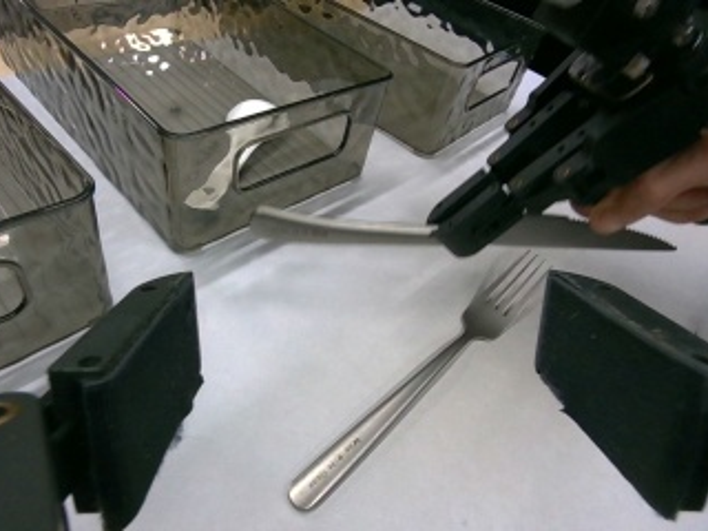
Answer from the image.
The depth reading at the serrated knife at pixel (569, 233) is 0.27 m.
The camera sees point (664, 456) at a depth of 0.07 m.
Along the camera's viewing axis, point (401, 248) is 0.30 m out.
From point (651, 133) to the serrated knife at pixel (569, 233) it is 0.08 m.
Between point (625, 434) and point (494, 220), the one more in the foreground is point (625, 434).
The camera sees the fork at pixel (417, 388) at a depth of 0.24 m.
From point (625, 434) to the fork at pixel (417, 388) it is 0.16 m.
